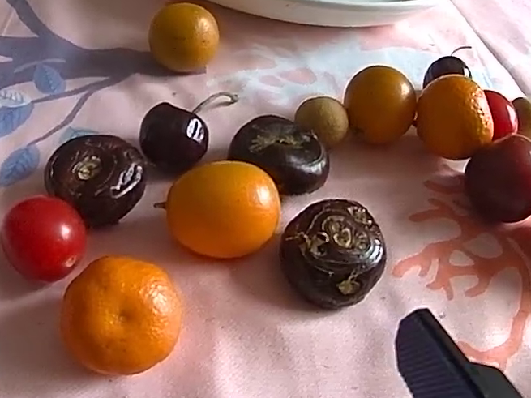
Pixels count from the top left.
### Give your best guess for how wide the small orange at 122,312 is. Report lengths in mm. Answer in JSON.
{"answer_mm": 37}

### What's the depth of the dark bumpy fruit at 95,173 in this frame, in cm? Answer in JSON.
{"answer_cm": 19.1}

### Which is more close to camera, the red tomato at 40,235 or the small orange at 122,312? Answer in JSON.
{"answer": "small orange"}

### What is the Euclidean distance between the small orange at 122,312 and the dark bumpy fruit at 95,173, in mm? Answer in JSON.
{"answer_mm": 67}

